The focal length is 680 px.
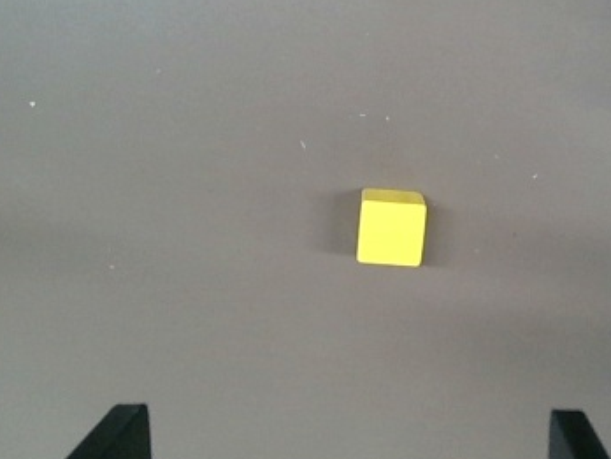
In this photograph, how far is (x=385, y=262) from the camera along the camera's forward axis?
20.57 inches

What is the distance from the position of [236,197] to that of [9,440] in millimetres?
307

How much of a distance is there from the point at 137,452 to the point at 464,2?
1.485 ft

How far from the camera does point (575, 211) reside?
546 millimetres

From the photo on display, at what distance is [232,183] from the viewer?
57.4cm

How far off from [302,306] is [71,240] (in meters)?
0.202

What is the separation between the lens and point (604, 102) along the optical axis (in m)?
0.520

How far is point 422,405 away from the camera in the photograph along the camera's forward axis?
60.7 cm

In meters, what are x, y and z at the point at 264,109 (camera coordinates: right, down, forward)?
(-0.032, -0.097, 0.555)

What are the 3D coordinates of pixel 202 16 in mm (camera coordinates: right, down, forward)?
(-80, -168, 542)

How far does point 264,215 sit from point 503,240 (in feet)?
0.661

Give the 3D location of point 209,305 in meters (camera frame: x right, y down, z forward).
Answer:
(-0.080, 0.064, 0.605)

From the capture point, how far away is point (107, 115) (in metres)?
0.571

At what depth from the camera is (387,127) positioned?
54.7cm

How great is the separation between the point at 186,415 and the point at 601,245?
1.287ft

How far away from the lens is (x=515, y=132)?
1.755 ft

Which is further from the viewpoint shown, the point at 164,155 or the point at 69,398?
the point at 69,398

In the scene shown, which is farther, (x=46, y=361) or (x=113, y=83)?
(x=46, y=361)

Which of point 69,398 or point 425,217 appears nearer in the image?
point 425,217

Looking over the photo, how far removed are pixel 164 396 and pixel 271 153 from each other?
23.9cm

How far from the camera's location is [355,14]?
20.73 inches

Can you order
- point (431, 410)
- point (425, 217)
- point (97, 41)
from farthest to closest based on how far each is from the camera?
point (431, 410), point (97, 41), point (425, 217)

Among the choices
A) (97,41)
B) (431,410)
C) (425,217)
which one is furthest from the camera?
(431,410)
